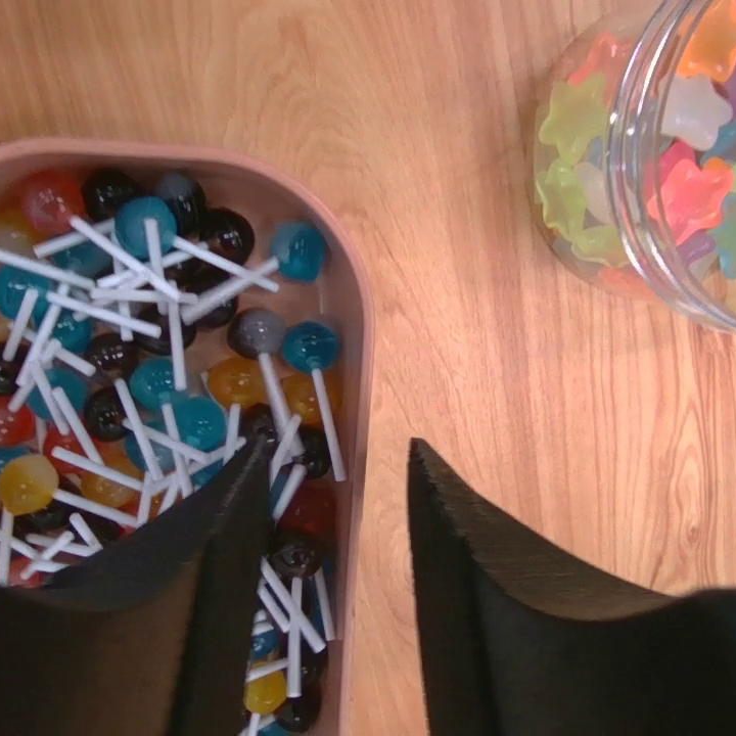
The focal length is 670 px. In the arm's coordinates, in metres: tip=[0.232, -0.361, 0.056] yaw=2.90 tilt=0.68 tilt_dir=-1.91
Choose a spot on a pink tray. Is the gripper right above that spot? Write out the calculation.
Pink tray: at (355, 384)
Where the gripper would land: (332, 427)
Offset right in the image ≈ 0.006 m
Offset up in the image ≈ 0.014 m
Image right, in the arm's axes = (cos(yaw), sin(yaw)) = (cos(2.90), sin(2.90)) = (-0.971, 0.239)
Image up, in the arm's axes = (-sin(yaw), cos(yaw)) = (-0.239, -0.971)
Move = offset right × image right + offset up × image up = 0.006 × (-0.971, 0.239) + 0.014 × (-0.239, -0.971) = (-0.009, -0.012) m
Goal = tip + move = (0.232, -0.361) + (-0.009, -0.012) = (0.223, -0.373) m
Length of the move = √((-0.009)² + (-0.012)²) = 0.015 m
Lined up (within 0.02 m)? 0.015 < 0.02, so yes
